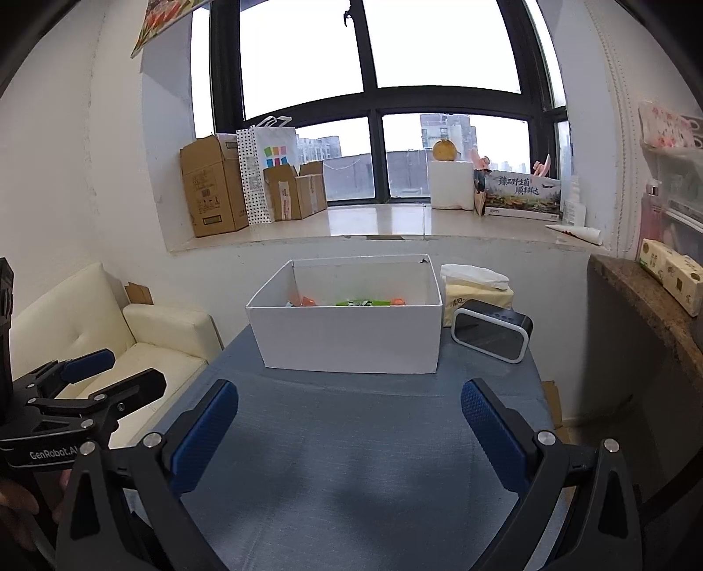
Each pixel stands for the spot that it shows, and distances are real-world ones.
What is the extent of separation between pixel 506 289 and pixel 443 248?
8.43 inches

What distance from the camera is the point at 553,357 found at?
644 mm

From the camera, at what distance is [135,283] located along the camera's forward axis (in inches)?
40.46

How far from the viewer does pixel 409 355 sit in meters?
0.382

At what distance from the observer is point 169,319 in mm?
918

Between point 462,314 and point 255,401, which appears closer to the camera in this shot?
point 255,401

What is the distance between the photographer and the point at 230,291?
2.811 feet

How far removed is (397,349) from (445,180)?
74.3 cm

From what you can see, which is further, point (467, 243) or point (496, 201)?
point (496, 201)

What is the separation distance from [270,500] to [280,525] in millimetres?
35

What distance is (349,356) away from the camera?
400 mm

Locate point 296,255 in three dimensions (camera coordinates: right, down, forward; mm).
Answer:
(-135, -132, 724)

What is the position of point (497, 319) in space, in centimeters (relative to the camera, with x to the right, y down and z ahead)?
(23.6, 2.5, 37.6)

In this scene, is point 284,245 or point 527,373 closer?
point 527,373

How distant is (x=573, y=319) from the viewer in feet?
1.872

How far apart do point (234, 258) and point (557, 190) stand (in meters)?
1.119

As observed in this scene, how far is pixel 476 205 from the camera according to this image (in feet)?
2.653

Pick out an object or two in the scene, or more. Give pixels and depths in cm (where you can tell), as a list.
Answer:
- tissue pack (477, 290): 44.7 cm
- black speaker (492, 335): 38.8 cm
- snack packets (360, 302)
- blue-grey cloth (352, 439): 30.7 cm
- white cardboard box (352, 336): 38.0 cm
- dark counter (650, 303)
